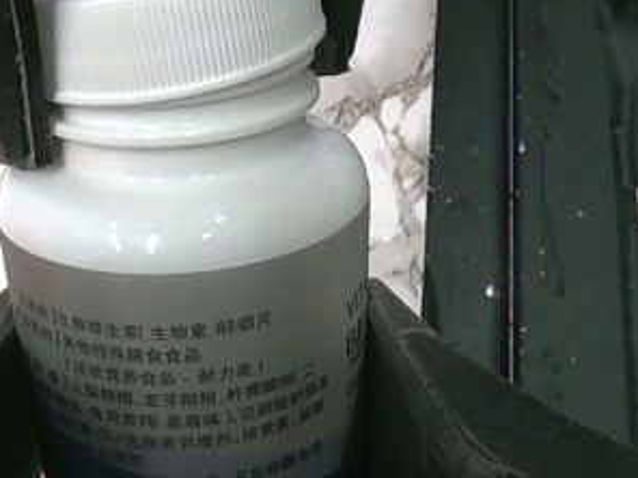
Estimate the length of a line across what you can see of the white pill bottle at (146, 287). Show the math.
True size ≈ 4.5 cm
Edges: (15, 310), (366, 251)
Apparent size = sqrt((366 - 15)^2 + (310 - 251)^2) = 356 px
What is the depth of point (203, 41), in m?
0.090
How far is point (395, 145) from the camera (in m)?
0.363
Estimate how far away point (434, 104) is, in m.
0.376
